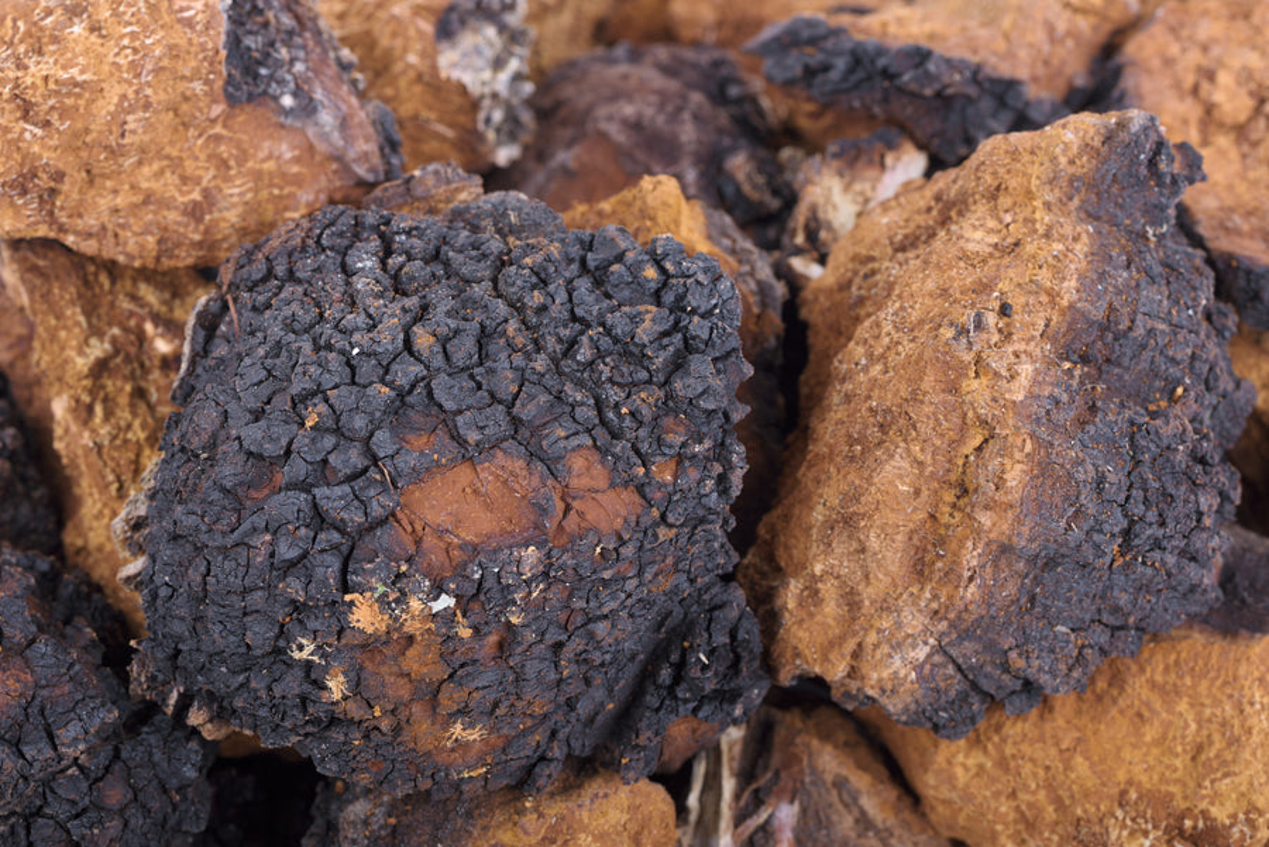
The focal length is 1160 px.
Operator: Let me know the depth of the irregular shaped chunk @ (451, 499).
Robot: about 0.093 meters
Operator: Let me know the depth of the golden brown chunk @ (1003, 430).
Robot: about 0.100 meters
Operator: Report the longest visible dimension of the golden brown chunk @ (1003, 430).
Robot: about 0.059 meters
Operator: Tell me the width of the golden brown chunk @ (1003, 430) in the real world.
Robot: about 0.041 meters
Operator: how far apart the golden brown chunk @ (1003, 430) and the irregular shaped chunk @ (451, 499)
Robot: about 0.047 meters
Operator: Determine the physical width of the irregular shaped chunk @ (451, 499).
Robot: about 0.052 meters
